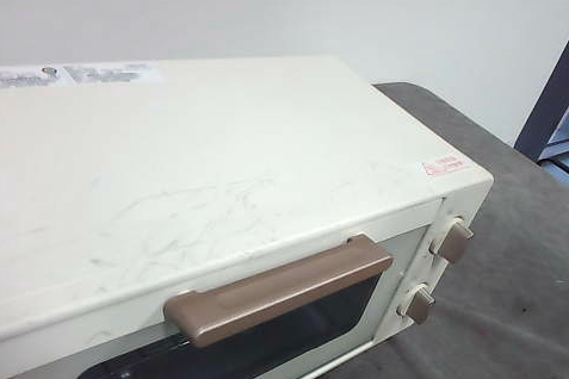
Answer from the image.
How wide is the handle at column 278, row 287 from the gripper's point of view? Use inches. Answer: Approx. 1.0 inches
Camera-to-oven at column 198, row 174 range? Use inches. Answer: Approx. 12.1 inches
